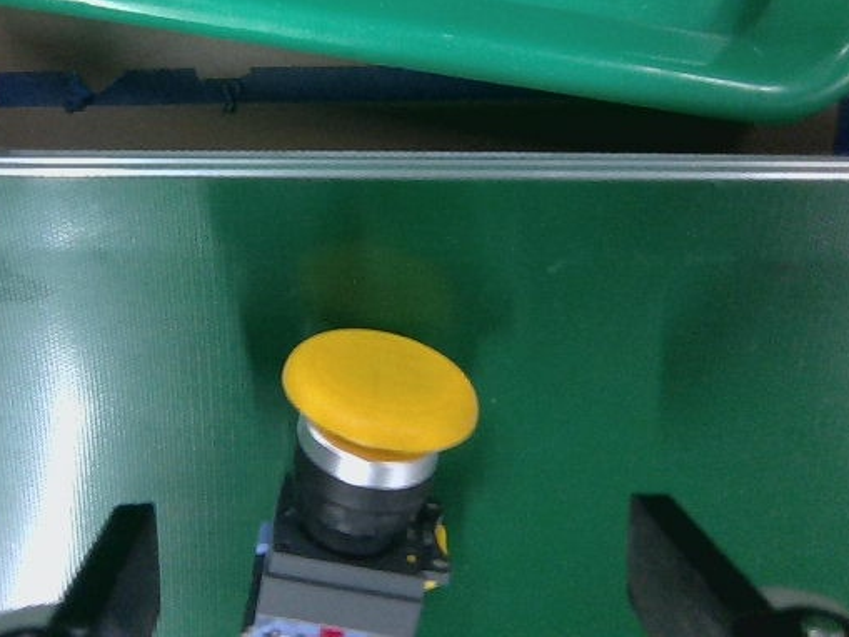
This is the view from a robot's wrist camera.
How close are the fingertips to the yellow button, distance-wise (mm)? approximately 28 mm
